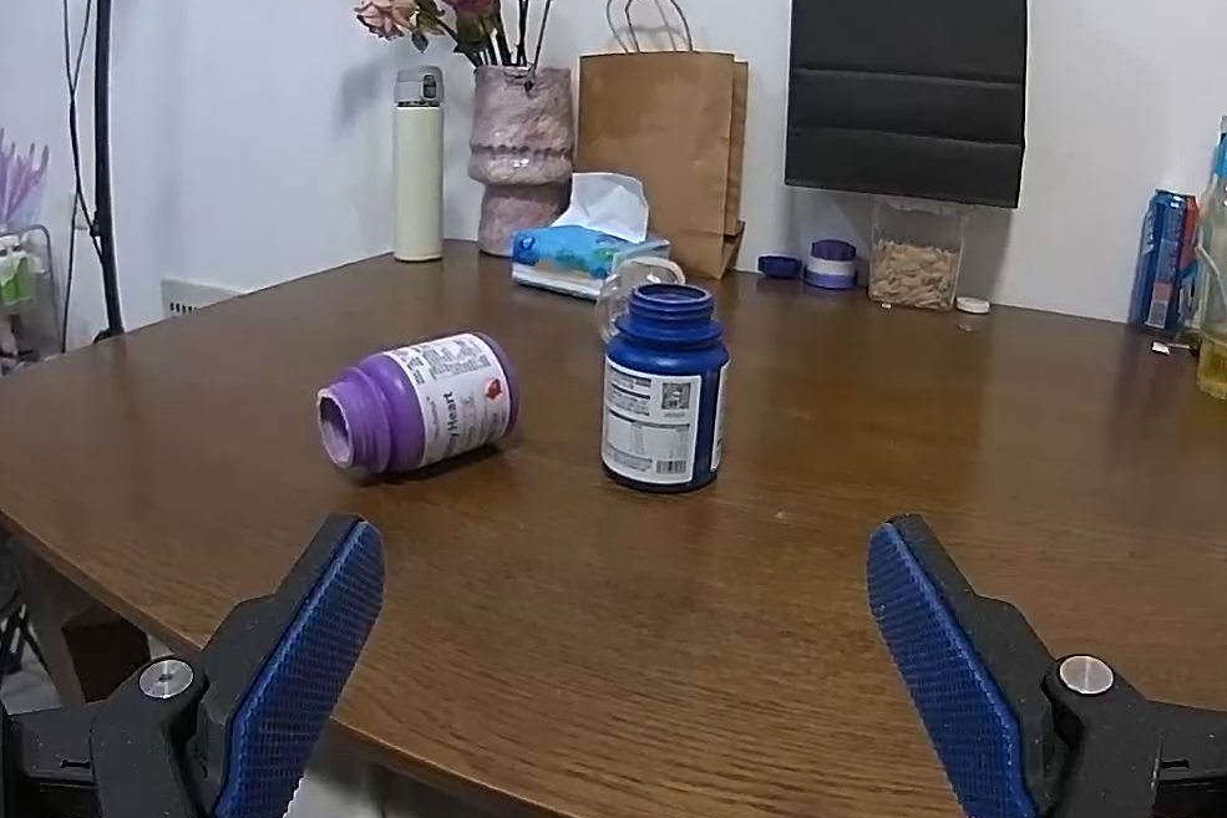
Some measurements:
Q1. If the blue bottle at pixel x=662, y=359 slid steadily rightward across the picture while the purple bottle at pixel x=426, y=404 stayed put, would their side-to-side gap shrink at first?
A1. No

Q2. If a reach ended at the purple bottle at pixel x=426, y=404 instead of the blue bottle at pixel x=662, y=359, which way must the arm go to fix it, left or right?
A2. Right

